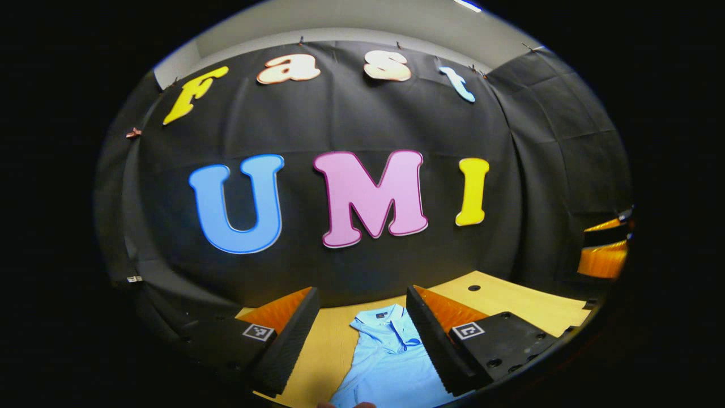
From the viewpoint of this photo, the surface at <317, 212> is 527 mm away.
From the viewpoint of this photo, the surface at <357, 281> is 593 mm away.
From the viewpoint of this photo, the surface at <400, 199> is 579 mm away.
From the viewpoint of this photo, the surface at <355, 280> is 591 mm away.
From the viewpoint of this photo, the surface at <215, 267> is 453 mm away.
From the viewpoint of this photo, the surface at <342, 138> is 523 mm away.
